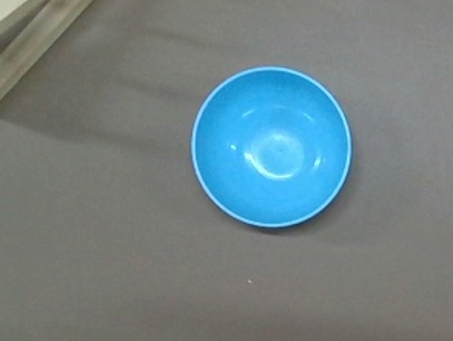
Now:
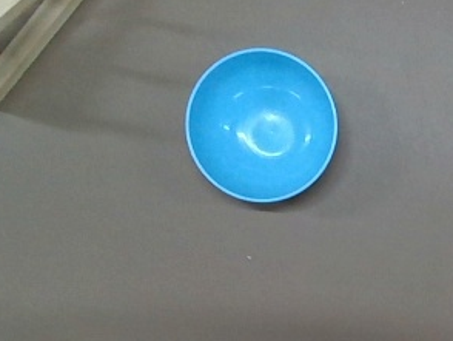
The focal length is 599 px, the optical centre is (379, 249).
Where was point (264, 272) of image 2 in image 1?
[264, 298]
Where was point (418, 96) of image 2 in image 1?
[433, 123]
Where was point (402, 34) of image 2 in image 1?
[420, 59]
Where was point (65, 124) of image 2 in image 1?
[62, 134]
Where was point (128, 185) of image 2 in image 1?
[126, 201]
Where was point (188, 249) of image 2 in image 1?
[186, 270]
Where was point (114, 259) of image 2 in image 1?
[107, 278]
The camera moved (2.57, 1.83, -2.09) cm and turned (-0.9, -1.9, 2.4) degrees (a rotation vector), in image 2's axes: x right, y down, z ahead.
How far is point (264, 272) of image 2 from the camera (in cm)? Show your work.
Match in image 1: (264, 298)
Lens distortion: small
With the camera's turn undone = (264, 298) rotated by (0.9, 1.9, -2.4) degrees = (287, 293)
Disparity in x = 287 - 264 = 23 px
Pixels from centre = 287 - 379 = -92 px
Depth = (focal length · move right - pixels from centre · move ahead) / disparity = (599 · 2.57 - (-92) · (-2.09)) / 23 = (1539.43 - 192.28) / 23 = 1347.15 / 23 = 58.6 cm
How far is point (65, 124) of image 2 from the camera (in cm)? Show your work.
Match in image 1: (62, 134)
Lens distortion: small
With the camera's turn undone = (62, 134) rotated by (0.9, 1.9, -2.4) degrees = (81, 139)
Disparity in x = 81 - 65 = 16 px
Pixels from centre = 81 - 379 = -298 px
Depth = (focal length · move right - pixels from centre · move ahead) / disparity = (599 · 2.57 - (-298) · (-2.09)) / 16 = (1539.43 - 622.82) / 16 = 916.61 / 16 = 57.3 cm
